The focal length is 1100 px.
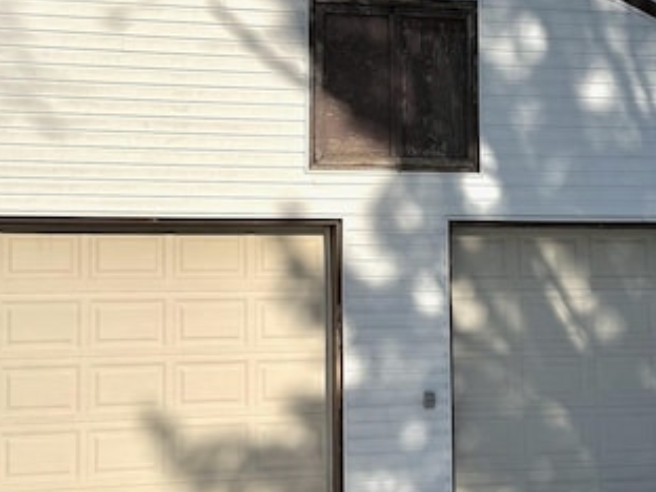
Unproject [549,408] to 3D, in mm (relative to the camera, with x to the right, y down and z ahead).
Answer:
(1715, 1258, 8515)

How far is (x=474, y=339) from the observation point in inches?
331

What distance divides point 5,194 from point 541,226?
398cm

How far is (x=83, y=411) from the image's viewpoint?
7.79 meters

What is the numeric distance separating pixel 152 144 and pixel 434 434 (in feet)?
9.55

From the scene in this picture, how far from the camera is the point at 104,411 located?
308 inches

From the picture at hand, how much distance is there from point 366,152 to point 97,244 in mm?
2060

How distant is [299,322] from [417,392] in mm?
1003

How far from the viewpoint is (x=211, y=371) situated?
26.3 ft

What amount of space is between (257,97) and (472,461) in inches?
125

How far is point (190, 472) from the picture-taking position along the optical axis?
7940 mm

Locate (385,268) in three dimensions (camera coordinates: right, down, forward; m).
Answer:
(0.42, 0.16, 8.06)

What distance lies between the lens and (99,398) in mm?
7828

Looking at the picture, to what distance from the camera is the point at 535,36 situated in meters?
8.44

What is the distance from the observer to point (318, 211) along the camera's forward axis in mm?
7970

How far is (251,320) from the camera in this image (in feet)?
26.6

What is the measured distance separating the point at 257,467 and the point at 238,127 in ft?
8.11

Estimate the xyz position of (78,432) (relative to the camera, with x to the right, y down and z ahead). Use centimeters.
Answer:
(-175, 131, 778)
